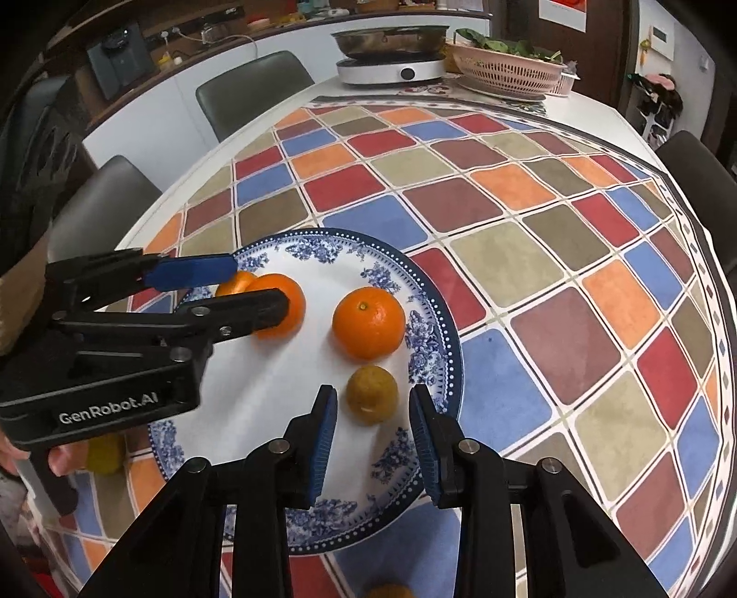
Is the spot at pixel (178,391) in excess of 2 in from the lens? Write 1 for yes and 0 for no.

1

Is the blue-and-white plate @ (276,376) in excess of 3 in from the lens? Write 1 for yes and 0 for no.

1

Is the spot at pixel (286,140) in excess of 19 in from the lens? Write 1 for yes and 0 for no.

0

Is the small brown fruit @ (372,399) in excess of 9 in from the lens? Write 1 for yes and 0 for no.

0

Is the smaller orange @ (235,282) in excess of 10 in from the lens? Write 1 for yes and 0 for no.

0

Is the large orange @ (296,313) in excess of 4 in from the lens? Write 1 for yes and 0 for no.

1

